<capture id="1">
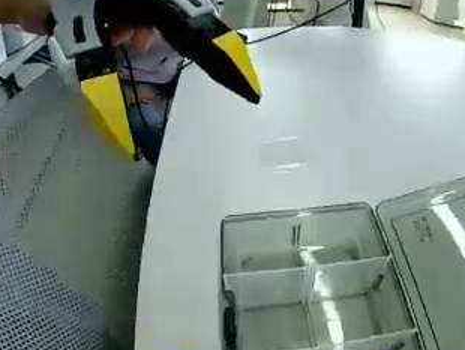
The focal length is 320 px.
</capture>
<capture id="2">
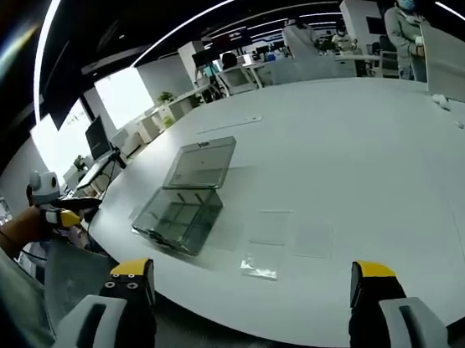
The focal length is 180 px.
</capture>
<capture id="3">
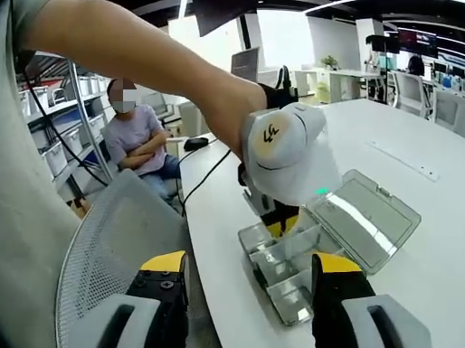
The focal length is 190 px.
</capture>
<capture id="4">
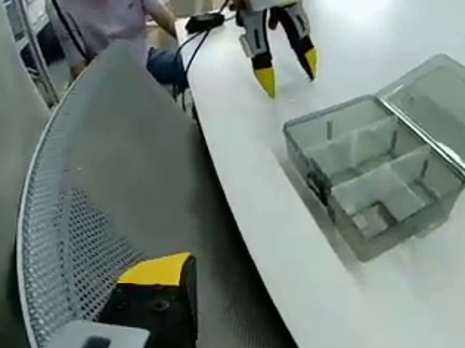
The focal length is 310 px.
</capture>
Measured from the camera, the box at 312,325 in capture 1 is 20.8 centimeters away.
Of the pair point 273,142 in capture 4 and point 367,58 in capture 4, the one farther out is point 367,58 in capture 4.
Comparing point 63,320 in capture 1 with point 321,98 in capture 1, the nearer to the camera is point 63,320 in capture 1.
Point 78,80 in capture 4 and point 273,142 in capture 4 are 23.8 centimeters apart.
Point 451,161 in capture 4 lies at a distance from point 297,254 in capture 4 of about 16.6 centimeters.
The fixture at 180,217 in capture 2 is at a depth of 34.5 centimeters.
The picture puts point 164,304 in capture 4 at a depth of 8.9 centimeters.
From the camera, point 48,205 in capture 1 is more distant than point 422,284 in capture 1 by 6.5 centimeters.
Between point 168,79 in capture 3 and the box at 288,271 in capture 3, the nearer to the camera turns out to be point 168,79 in capture 3.
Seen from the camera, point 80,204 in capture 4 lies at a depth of 21.3 centimeters.
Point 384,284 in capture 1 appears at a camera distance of 19.6 centimeters.
